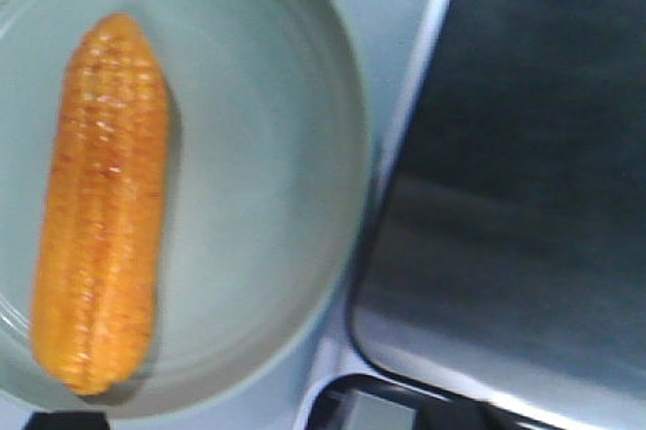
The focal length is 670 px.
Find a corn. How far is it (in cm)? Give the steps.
Pixel: (91, 329)
Edges: (85, 395), (123, 13)
Apparent size = sqrt((123 - 85)**2 + (395 - 13)**2) = 384 px
Physical size ~ 13.4 cm
Distance from the camera = focal length * physical size / apparent size = 670 * 13.4 / 384 = 23.4 cm
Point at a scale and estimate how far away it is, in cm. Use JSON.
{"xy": [518, 282], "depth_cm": 20.2}
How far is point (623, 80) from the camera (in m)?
0.19
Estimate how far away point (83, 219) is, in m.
0.23
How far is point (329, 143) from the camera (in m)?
0.24
